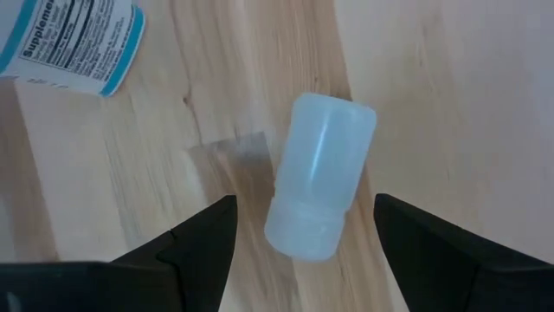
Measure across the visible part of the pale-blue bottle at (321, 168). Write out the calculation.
Actual size ~ 6.5 cm
Opposite edges: (300, 259), (338, 98)
Apparent size = sqrt((338 - 300)**2 + (259 - 98)**2) = 165 px
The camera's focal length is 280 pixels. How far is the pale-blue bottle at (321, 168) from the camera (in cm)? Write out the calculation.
Distance = focal length * actual size / apparent size = 280 * 6.5 / 165 = 11.0 cm
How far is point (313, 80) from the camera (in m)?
0.13
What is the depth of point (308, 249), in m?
0.11
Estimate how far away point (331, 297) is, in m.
0.14
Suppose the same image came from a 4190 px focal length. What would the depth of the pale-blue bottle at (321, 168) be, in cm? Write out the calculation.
Distance = focal length * actual size / apparent size = 4190 * 6.5 / 165 = 165.1 cm
